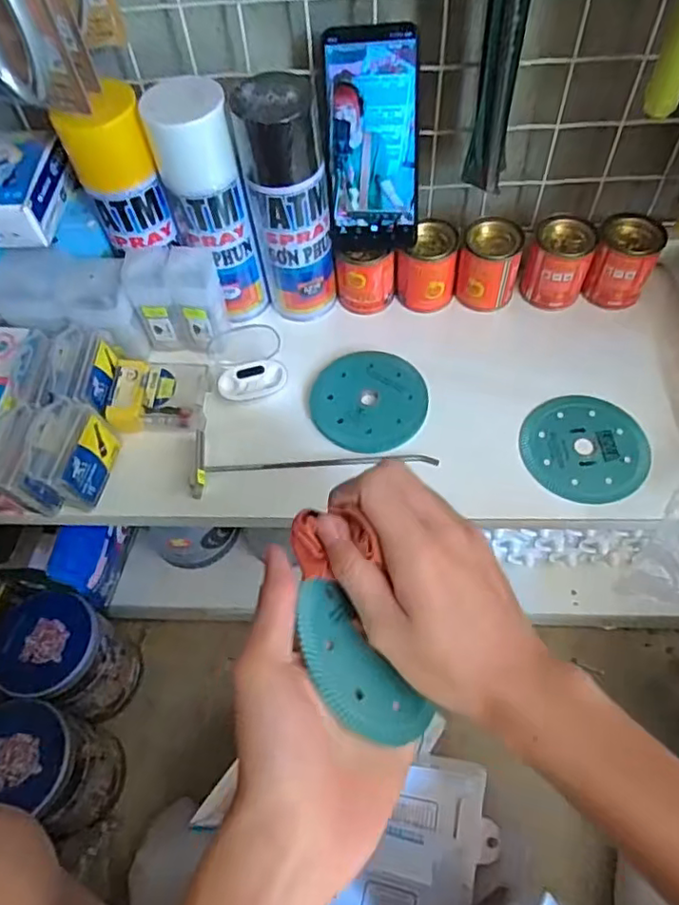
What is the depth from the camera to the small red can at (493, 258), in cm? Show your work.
Edge pixels: (498, 217), (479, 312)
Actual size parallel to the image plane: about 9.0 cm
Size in the image = sqrt((498 - 479)^2 + (312 - 217)^2) = 97 px
Focal length: about 600 px
Depth = focal length * actual size / size in the image = 600 * 9.0 / 97 = 55.7 cm
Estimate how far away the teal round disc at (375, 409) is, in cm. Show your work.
Edge pixels: (307, 402), (429, 402)
Actual size parallel to the image plane: about 10.8 cm
Size in the image = 429 - 307 = 122 px
Depth = focal length * actual size / size in the image = 600 * 10.8 / 122 = 53.1 cm
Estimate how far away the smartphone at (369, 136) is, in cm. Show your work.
Edge pixels: (369, 25), (369, 249)
Actual size parallel to the image plane: about 18.3 cm
Size in the image = 249 - 25 = 224 px
Depth = focal length * actual size / size in the image = 600 * 18.3 / 224 = 49.0 cm
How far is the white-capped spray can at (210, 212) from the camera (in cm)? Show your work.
Edge pixels: (178, 75), (233, 321)
Actual size parallel to the image plane: about 21.6 cm
Size in the image = sqrt((233 - 178)^2 + (321 - 75)^2) = 252 px
Depth = focal length * actual size / size in the image = 600 * 21.6 / 252 = 51.4 cm
